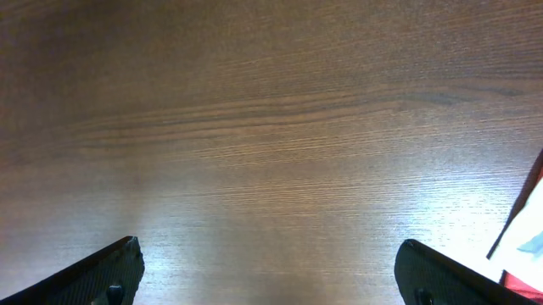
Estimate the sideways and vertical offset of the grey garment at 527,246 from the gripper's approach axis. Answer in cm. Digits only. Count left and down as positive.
[-24.9, 12.3]
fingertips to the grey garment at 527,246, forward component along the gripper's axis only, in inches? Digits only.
5.2
